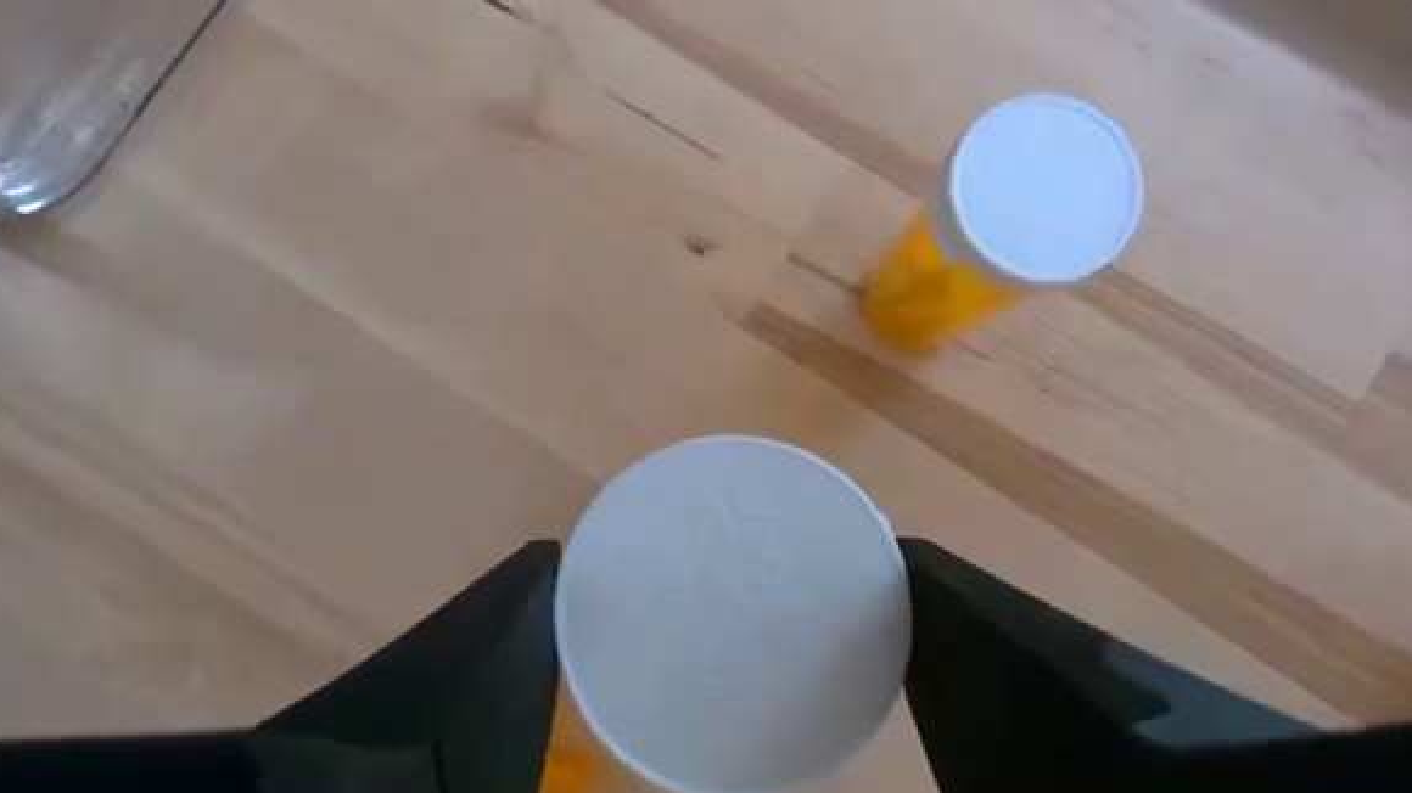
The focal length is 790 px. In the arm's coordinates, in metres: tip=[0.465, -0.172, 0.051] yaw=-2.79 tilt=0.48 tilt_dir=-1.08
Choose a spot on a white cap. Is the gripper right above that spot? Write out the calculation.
White cap: pixel (1038, 215)
Going straight down, the gripper lands at: (736, 570)
Gap right in the picture ≈ 0.040 m
Gap up in the picture ≈ 0.048 m
Picture right, in the arm's axes = (cos(yaw), sin(yaw)) = (cos(-2.79), sin(-2.79)) = (-0.939, -0.344)
Picture up, in the arm's axes = (-sin(yaw), cos(yaw)) = (0.344, -0.939)
Move = gap right × picture right + gap up × picture up = 0.040 × (-0.939, -0.344) + 0.048 × (0.344, -0.939) = (-0.021, -0.059) m
Goal = tip + move = (0.465, -0.172) + (-0.021, -0.059) = (0.444, -0.231) m
Length of the move = √((-0.021)² + (-0.059)²) = 0.063 m
Lined up (within 0.02 m)? 0.063 ≥ 0.02, so no
